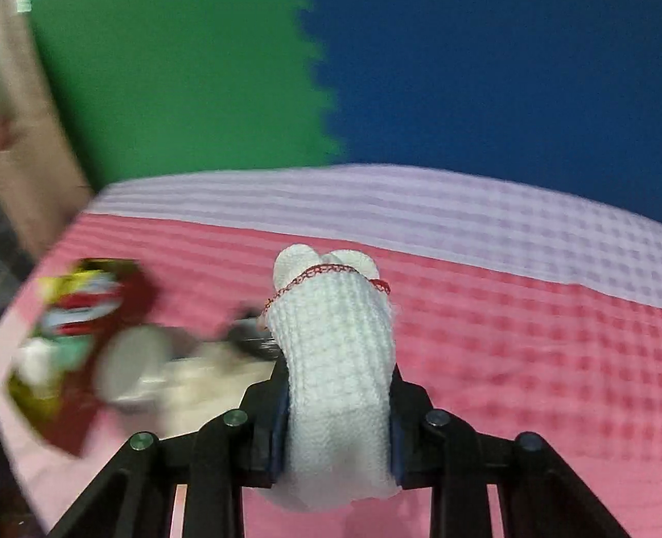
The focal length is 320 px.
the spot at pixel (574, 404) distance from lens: 17.3 centimetres.
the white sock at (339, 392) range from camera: 8.2 centimetres.
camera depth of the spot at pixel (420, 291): 28.2 centimetres.
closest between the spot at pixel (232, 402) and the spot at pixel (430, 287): The spot at pixel (232, 402).
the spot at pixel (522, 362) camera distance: 21.1 centimetres.
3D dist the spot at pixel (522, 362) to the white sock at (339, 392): 20.1 centimetres.
